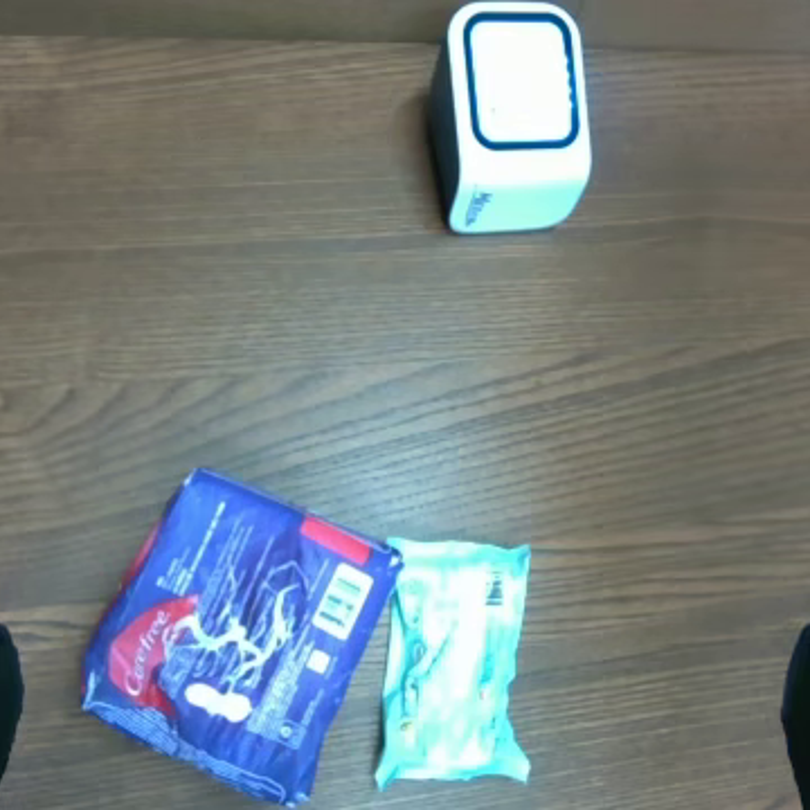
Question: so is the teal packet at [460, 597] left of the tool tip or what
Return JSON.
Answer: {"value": false}

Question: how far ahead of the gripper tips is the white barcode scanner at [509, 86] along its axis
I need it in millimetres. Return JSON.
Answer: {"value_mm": 420}

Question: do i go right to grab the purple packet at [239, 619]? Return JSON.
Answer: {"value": false}

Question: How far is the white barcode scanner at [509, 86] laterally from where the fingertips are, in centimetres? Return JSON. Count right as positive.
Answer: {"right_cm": 7.3}

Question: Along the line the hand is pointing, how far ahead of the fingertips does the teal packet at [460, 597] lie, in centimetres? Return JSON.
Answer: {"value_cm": 24.4}

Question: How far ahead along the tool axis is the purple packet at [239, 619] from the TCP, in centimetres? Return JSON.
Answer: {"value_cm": 19.4}

